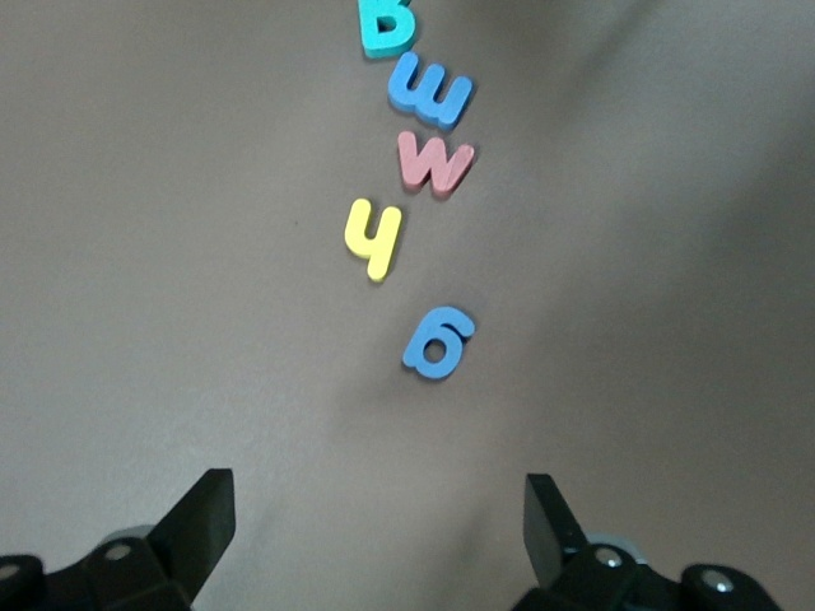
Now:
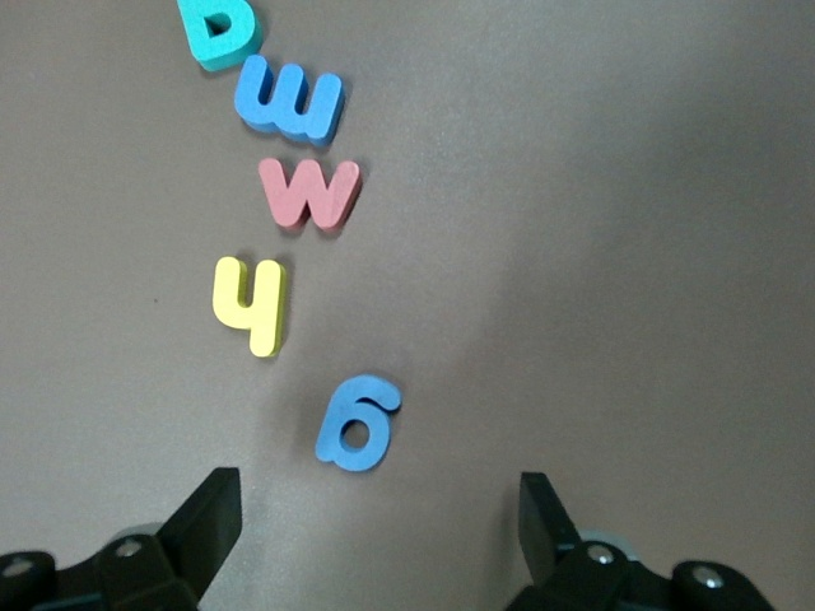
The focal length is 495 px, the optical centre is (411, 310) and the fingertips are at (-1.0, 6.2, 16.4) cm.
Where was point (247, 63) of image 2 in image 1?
[403, 57]
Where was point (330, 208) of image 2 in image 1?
[447, 177]
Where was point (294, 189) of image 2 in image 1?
[422, 157]
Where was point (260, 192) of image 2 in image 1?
[393, 155]
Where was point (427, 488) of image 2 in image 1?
[481, 403]
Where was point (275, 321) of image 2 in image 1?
[390, 254]
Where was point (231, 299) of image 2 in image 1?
[359, 232]
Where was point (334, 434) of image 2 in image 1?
[419, 347]
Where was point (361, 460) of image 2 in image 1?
[436, 369]
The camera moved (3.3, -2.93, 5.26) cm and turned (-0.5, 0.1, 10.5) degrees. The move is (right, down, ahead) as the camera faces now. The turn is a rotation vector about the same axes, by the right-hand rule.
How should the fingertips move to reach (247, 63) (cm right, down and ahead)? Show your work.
In image 1: (403, 57)
Lens distortion: small
Without the rotation = (403, 57) rotated by (0.5, -0.1, -10.5) degrees = (356, 57)
Parallax in x = 356 - 247 = 109 px
Pixels from centre = 356 - 411 = -55 px
Depth = (focal length * move right - pixels from centre * move ahead) / parallax = (495 * 3.3 - (-55) * 5.26) / 109 = (1633.5 - (-289.3)) / 109 = 1922.8 / 109 = 17.6 cm
Right of the camera = (x - centre x) * depth / focal length = (247 - 411) * 17.6 / 495 = -5.8 cm
Down from the camera = (y - centre y) * depth / focal length = (63 - 310) * 17.6 / 495 = -8.8 cm
Offset = (right, down, depth) - fingertips = (-5.8, -8.8, 17.6) - (-1.0, 6.2, 16.4) = (-4.8, -15.0, 1.2) cm
Is that point where the fingertips would close? no
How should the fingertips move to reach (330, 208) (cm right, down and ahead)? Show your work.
In image 1: (447, 177)
Lens distortion: small
Without the rotation = (447, 177) rotated by (0.5, -0.1, -10.5) degrees = (421, 168)
Parallax in x = 421 - 330 = 91 px
Pixels from centre = 421 - 411 = 10 px
Depth = (focal length * move right - pixels from centre * move ahead) / parallax = (495 * 3.3 - 10 * 5.26) / 91 = (1633.5 - 52.6) / 91 = 1580.9 / 91 = 17.4 cm
Right of the camera = (x - centre x) * depth / focal length = (330 - 411) * 17.4 / 495 = -2.8 cm
Down from the camera = (y - centre y) * depth / focal length = (208 - 310) * 17.4 / 495 = -3.6 cm
Offset = (right, down, depth) - fingertips = (-2.8, -3.6, 17.4) - (-1.0, 6.2, 16.4) = (-1.8, -9.8, 1.0) cm
Is that point where the fingertips would close? no
